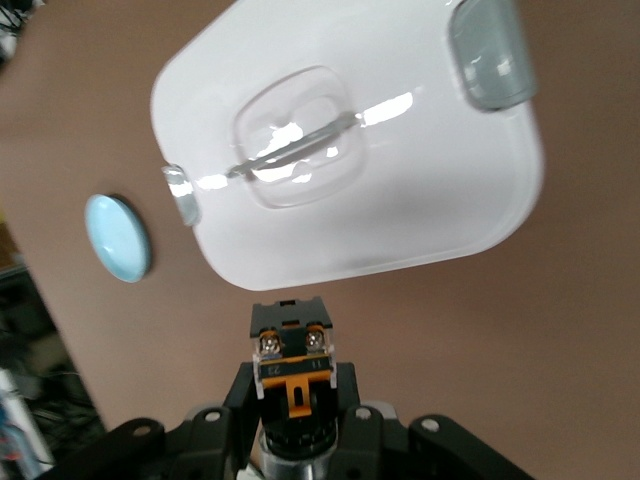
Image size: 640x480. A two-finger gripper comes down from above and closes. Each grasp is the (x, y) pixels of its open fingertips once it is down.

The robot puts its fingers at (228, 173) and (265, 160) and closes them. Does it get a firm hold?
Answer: No

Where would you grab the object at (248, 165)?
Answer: [[235, 153], [249, 184]]

